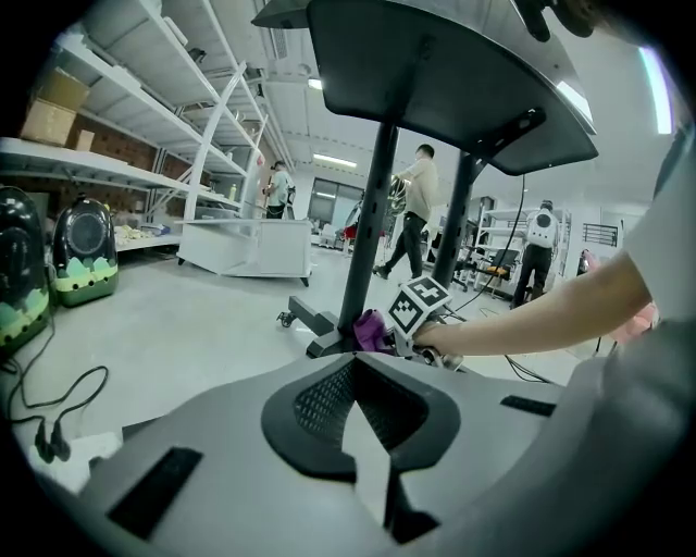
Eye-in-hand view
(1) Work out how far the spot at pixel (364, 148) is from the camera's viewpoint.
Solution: 3.597 metres
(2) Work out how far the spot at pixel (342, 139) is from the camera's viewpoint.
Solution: 3.374 metres
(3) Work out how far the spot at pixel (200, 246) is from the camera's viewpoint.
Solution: 0.870 metres
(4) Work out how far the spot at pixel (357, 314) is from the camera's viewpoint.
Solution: 0.366 metres
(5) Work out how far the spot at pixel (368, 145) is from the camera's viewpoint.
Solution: 3.437 metres
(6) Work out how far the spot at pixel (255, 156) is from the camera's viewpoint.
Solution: 1.867 metres
